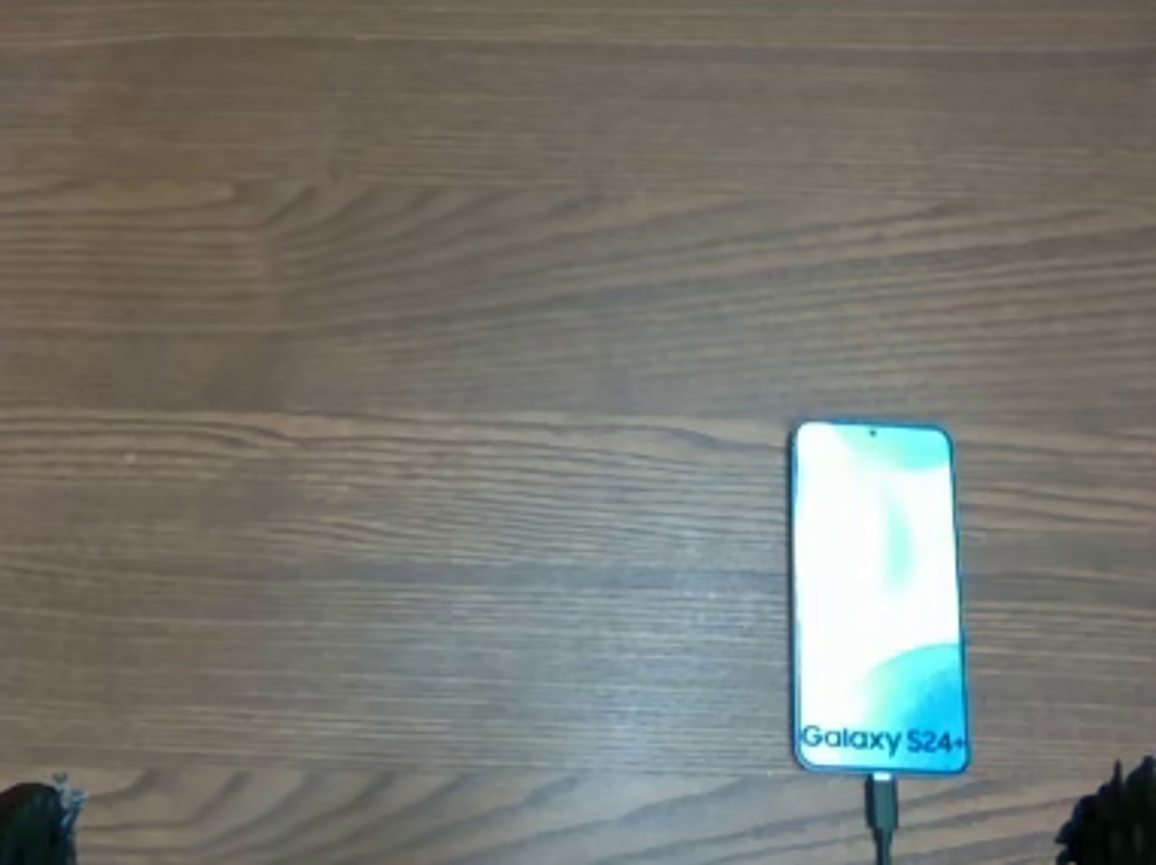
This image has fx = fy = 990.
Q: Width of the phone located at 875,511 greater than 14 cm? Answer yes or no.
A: No.
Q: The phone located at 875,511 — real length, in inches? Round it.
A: Approximately 6 in.
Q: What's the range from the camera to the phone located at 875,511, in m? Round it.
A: Approximately 0.46 m.
